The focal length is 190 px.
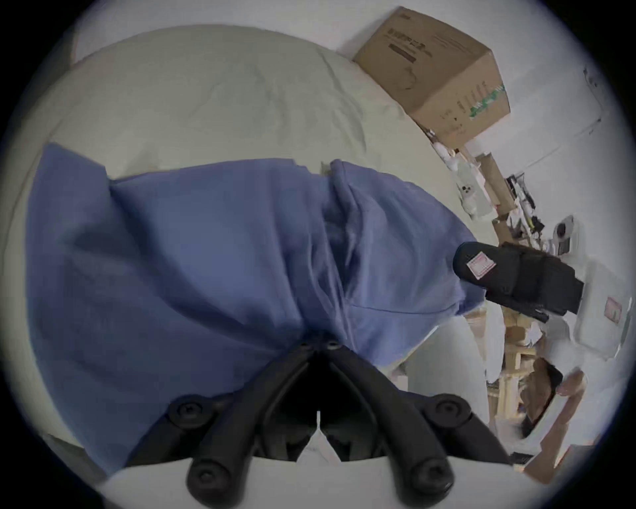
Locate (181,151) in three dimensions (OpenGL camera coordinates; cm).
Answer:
(-11.0, 8.4, -11.1)

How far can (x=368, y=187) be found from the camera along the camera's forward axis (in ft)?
0.509

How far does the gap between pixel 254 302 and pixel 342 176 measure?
12.1 centimetres

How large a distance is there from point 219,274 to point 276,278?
3.1 cm

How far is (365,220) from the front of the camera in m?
0.132

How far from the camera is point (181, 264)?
0.081 metres

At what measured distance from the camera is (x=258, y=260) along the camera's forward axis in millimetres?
100

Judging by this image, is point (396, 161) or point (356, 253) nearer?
point (356, 253)

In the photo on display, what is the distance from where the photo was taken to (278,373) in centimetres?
6.7

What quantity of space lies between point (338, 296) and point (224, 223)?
7.9cm

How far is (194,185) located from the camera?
0.092 metres

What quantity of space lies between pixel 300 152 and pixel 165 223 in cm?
13.8

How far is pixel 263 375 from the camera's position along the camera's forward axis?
6.4 centimetres

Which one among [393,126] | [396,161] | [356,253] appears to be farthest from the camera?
[393,126]

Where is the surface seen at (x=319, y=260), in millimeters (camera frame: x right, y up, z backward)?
(1, -3, -113)

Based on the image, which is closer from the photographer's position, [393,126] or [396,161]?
[396,161]

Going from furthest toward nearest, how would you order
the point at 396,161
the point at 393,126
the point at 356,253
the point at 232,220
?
the point at 393,126, the point at 396,161, the point at 356,253, the point at 232,220

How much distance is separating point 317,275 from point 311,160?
12.1 cm

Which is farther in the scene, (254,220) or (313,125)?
(313,125)

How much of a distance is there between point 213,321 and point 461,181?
2.599 feet

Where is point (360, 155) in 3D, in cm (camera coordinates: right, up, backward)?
(5.4, 12.8, -21.7)

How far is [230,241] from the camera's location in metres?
0.096

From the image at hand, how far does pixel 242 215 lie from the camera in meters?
0.102
